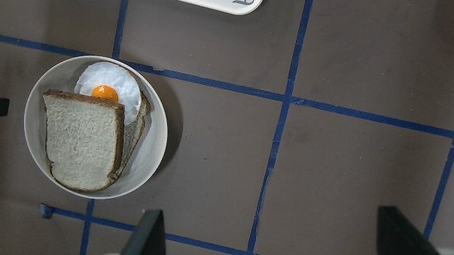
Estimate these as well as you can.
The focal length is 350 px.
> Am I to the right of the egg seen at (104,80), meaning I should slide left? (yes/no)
Yes.
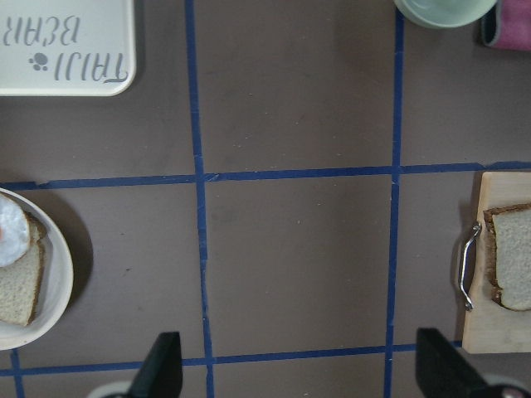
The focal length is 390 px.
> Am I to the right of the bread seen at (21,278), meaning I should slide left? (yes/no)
Yes.
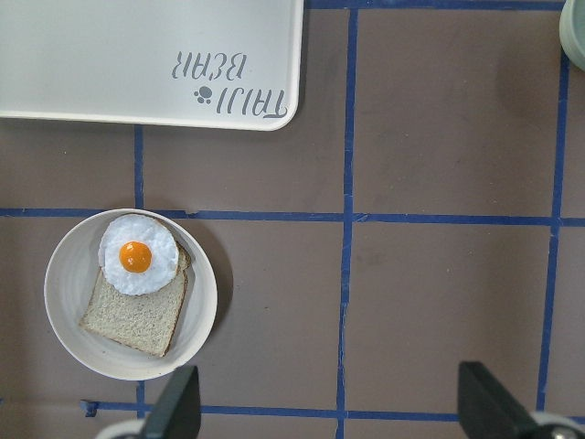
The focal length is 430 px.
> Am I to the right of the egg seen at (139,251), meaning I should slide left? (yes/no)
Yes.
